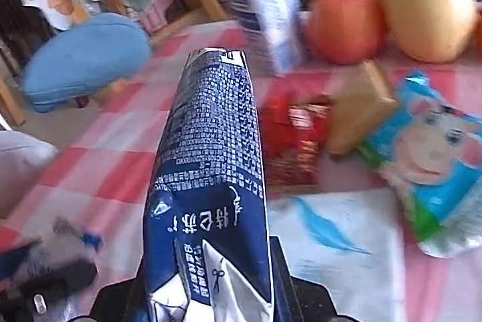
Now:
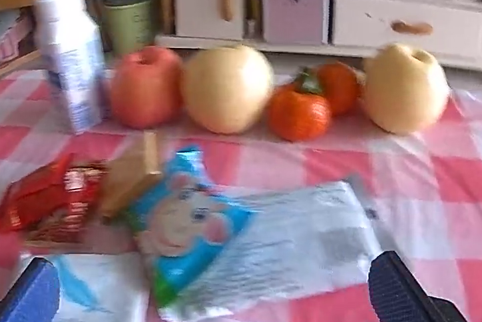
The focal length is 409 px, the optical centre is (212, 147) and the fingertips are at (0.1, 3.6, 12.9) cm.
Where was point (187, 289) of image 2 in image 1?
[448, 218]
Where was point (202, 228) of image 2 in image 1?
[458, 151]
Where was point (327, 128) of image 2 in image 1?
out of view
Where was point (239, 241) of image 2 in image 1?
out of view
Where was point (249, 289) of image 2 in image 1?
out of view
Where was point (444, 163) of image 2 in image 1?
out of view
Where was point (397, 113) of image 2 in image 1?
out of view
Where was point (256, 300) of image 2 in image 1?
out of view
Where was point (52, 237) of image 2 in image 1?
[281, 180]
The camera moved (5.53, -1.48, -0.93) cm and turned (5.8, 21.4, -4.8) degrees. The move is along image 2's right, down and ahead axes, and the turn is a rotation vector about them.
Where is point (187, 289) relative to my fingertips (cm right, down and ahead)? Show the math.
Match in image 1: (448, 218)
Lens distortion: too large to triangulate
Depth ≈ 21.2 cm
Right of the camera ≈ -1.4 cm
Down from the camera ≈ 7.7 cm
Offset = (right, down, depth) - fingertips = (-1.4, 7.7, 21.2) - (0.1, 3.6, 12.9) = (-1.5, 4.1, 8.3) cm
Between the fingers? no
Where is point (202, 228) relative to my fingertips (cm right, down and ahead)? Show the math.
Match in image 1: (458, 151)
Lens distortion: too large to triangulate
Depth ≈ 22.3 cm
Right of the camera = (x - centre x) · depth / focal length = (202 - 212) · 22.3 / 409 = -0.5 cm
Down from the camera = (y - centre y) · depth / focal length = (228 - 147) · 22.3 / 409 = 4.4 cm
Offset = (right, down, depth) - fingertips = (-0.5, 4.4, 22.3) - (0.1, 3.6, 12.9) = (-0.6, 0.8, 9.4) cm
Between the fingers? no
